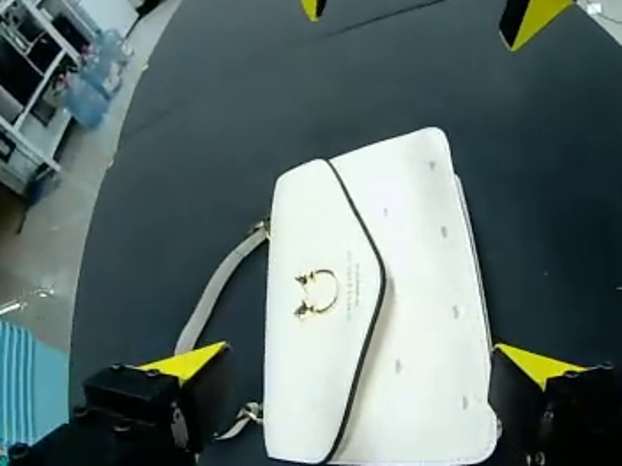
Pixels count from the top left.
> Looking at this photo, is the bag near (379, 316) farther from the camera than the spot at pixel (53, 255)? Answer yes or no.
No.
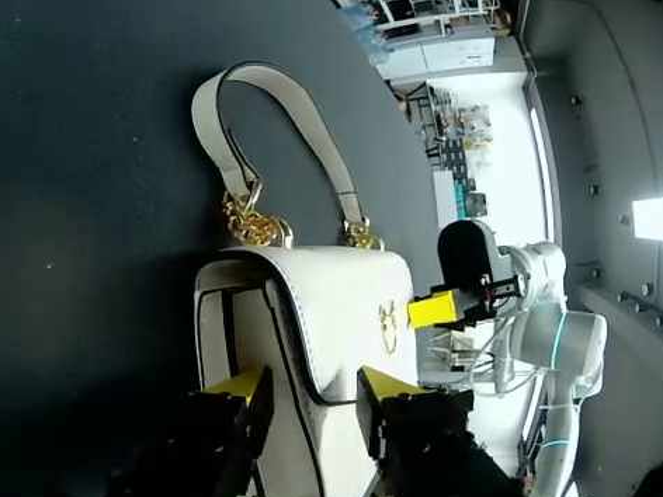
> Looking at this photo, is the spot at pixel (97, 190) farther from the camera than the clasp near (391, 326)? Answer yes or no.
No.
